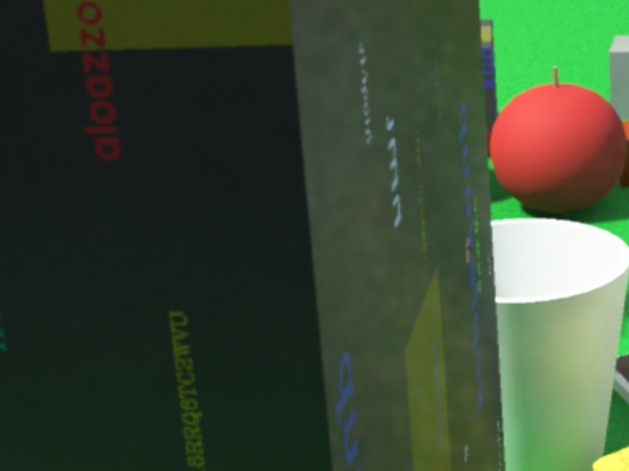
Query: For my depth test, please say which of pixel (423, 166) and pixel (249, 229) is the farther object.
Result: pixel (423, 166)
Query: In this image, which is closer: pixel (481, 270) or pixel (64, 182)?
Result: pixel (64, 182)
Query: Find the difference in distance from the camera, pixel (503, 143) versus pixel (438, 427). Measure in inches. Just the number.
Result: 17.4
Query: how far between pixel (577, 64) and pixel (481, 270)
Measure in inches. Just the number.
Result: 27.4
Query: Tell me how far into the scene pixel (577, 64) sits, measured from the camera. Measure in inches. Just the number.
Result: 41.7
Query: What's the as-the-crow-flies distance from pixel (64, 182) to pixel (423, 166)? Measure in inches. Just the number.
Result: 4.0
